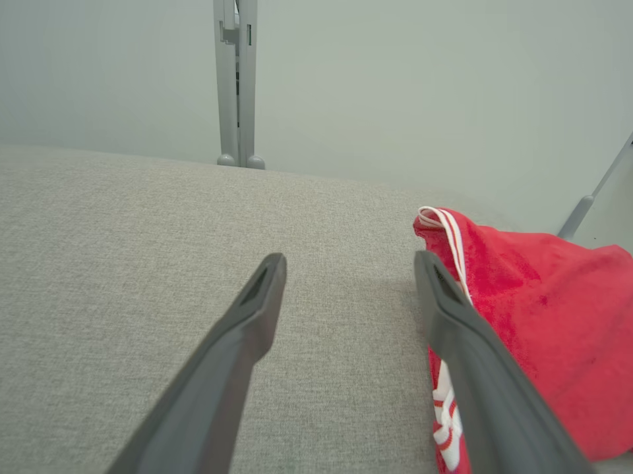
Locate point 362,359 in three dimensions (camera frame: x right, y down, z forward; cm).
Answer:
(3.1, 8.2, 21.5)

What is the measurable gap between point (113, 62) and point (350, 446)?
77.1 cm

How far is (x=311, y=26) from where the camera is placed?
2.036 ft

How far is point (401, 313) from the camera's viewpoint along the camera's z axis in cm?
25.1

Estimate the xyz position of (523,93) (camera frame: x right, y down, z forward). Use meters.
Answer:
(0.471, -0.328, 0.701)

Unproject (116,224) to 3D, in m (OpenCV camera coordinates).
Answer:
(-0.173, -0.011, 0.288)

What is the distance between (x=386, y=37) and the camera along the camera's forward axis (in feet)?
2.08

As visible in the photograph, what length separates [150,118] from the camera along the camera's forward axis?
2.313 feet

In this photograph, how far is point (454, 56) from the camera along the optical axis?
0.66 metres

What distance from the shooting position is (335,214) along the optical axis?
0.36 meters

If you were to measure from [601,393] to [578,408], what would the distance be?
18 mm

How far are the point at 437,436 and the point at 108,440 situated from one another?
162 mm

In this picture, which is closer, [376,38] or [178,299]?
[178,299]

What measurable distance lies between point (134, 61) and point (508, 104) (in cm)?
80.1

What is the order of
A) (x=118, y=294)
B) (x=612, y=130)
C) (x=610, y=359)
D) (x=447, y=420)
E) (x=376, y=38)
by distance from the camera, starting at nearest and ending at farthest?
(x=447, y=420) → (x=610, y=359) → (x=118, y=294) → (x=376, y=38) → (x=612, y=130)

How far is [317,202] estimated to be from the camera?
37.7cm

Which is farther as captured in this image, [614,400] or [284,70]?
[284,70]

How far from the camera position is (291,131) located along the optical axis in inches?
29.36

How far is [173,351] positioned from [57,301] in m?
0.09

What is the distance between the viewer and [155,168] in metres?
0.40

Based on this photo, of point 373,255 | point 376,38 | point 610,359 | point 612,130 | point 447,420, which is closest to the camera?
point 447,420

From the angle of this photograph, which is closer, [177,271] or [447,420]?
[447,420]

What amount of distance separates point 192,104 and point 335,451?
2.318ft
